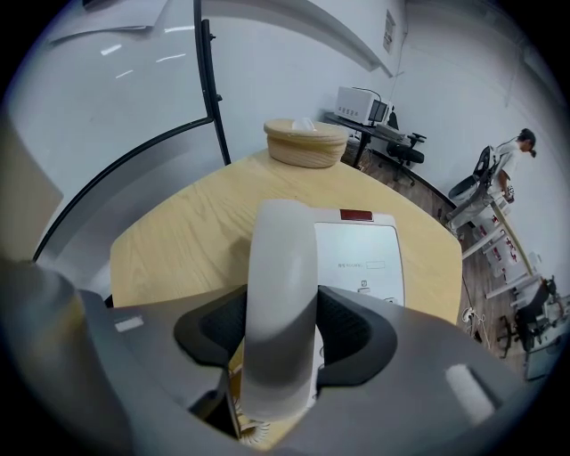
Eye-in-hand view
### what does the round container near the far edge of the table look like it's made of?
woven wicker or a similar material

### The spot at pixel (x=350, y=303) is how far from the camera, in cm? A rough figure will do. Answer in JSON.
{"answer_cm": 6}

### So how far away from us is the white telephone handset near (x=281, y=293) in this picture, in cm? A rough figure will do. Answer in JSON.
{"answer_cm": 8}

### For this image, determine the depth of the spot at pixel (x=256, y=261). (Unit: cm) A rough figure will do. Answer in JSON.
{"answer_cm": 8}

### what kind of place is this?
an indoor office or lab room

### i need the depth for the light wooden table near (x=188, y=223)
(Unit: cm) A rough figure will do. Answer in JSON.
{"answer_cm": 21}

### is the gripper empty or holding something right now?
holding something

